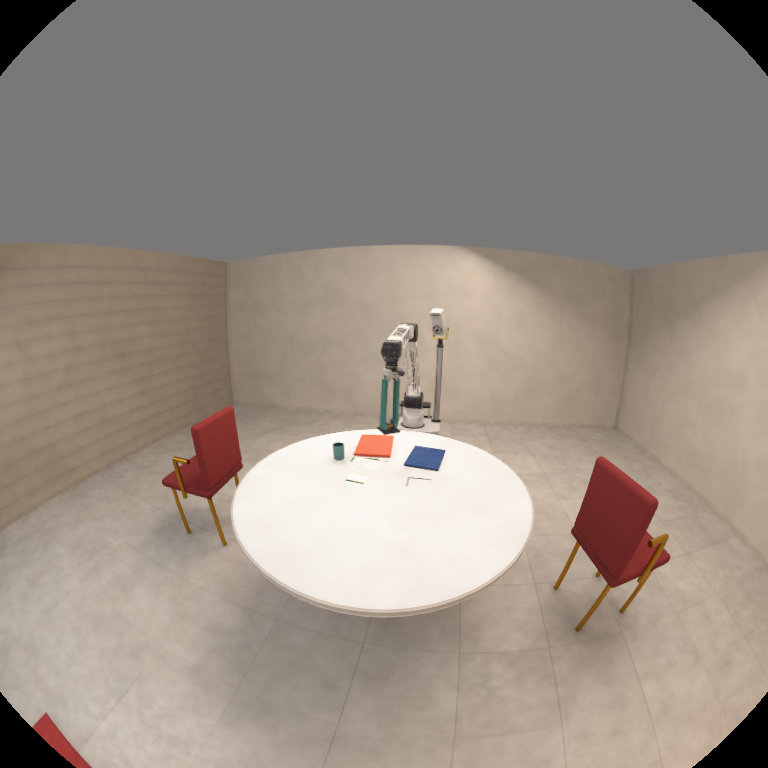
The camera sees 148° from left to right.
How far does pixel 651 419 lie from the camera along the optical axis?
9.565ft

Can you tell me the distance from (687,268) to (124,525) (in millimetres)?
6419

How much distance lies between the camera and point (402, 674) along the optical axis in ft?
3.065

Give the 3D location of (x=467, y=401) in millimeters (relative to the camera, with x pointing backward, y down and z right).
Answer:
(-4274, 259, 1237)

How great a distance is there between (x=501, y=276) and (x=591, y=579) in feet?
12.282

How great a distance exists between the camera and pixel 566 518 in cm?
202.6

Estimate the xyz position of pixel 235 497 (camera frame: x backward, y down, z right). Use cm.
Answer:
(-122.8, 54.3, -71.1)

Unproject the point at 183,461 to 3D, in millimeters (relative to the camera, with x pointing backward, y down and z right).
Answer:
(-1509, 481, -1245)

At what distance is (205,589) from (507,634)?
1.802m

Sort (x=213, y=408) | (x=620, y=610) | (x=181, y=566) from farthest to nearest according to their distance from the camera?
(x=213, y=408) → (x=181, y=566) → (x=620, y=610)

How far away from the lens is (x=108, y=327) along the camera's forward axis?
93.10 inches

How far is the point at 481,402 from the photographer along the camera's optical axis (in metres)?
4.238

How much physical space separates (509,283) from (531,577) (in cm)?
362.1

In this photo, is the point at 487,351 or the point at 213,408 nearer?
the point at 487,351

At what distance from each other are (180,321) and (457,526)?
441.1 centimetres

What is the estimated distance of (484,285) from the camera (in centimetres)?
385.3

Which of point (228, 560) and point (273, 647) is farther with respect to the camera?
point (228, 560)

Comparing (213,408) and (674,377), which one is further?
(213,408)

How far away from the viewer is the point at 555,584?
1350 millimetres

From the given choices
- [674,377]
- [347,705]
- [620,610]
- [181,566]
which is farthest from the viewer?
[674,377]

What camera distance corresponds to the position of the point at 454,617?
4.189 feet

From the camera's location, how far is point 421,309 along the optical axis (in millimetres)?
4096

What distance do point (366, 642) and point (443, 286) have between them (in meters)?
4.034
